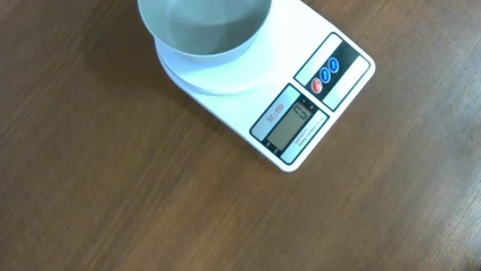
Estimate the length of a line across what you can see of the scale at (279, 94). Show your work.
Real size ≈ 15.2 cm
Opposite edges: (217, 116), (306, 5)
Size in the image = sqrt((306 - 217)^2 + (116 - 5)^2) = 142 px
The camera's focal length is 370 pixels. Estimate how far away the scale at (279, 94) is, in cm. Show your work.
Distance = focal length * real size / size in the image = 370 * 15.2 / 142 = 39.6 cm
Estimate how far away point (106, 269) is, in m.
0.377
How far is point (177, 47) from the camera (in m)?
0.356
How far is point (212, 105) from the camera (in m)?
0.374
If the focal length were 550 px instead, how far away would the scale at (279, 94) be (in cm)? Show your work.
Distance = focal length * real size / size in the image = 550 * 15.2 / 142 = 58.9 cm
